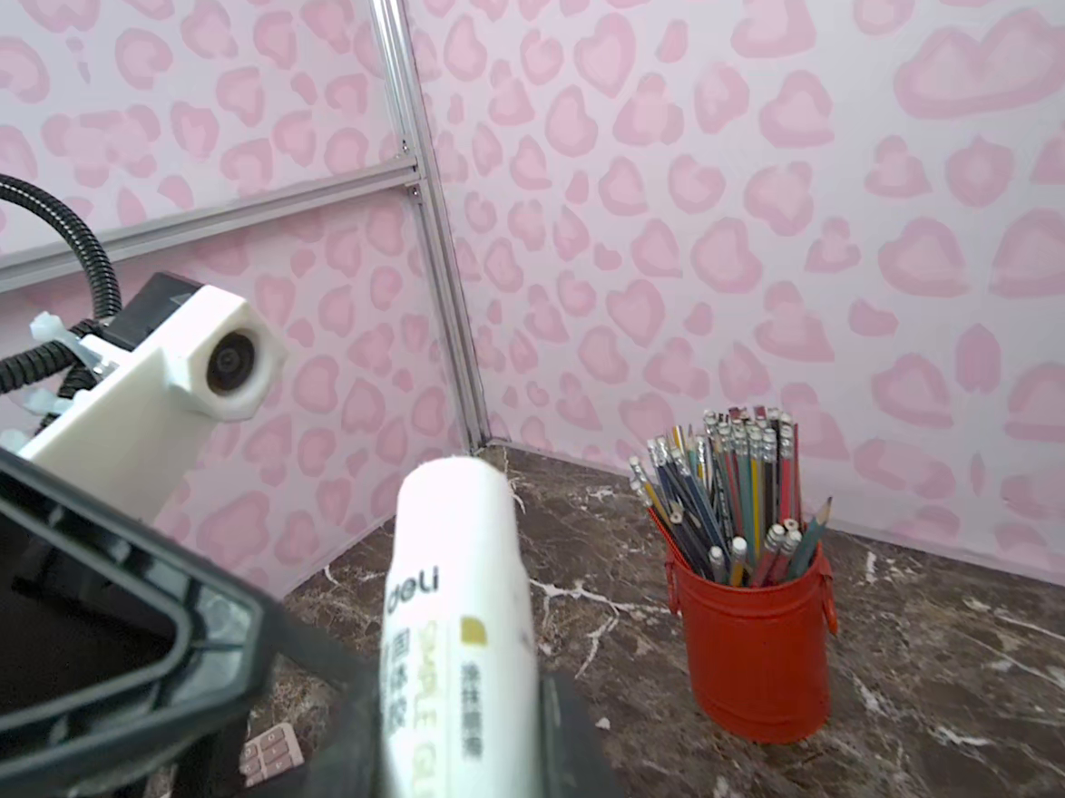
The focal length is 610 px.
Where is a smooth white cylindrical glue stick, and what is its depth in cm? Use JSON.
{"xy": [460, 729], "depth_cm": 7.9}
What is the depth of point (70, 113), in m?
0.599
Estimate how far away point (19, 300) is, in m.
0.577
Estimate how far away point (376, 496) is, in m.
0.857
